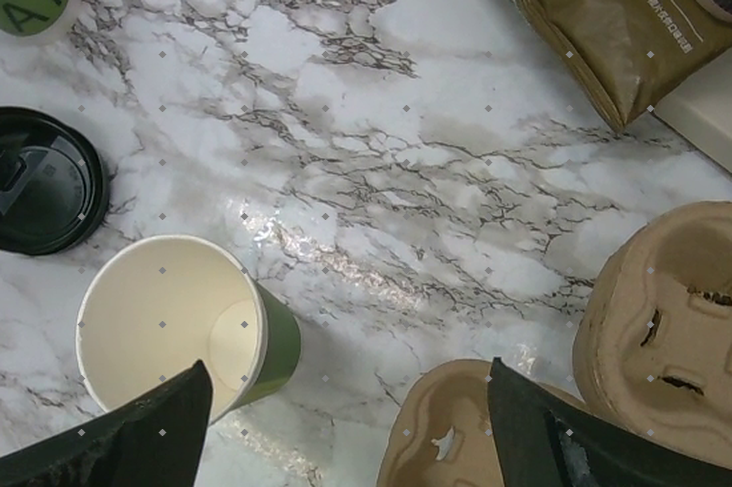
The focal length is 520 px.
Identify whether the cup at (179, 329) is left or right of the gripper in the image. Left.
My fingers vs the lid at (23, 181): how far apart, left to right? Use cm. 22.2 cm to the left.
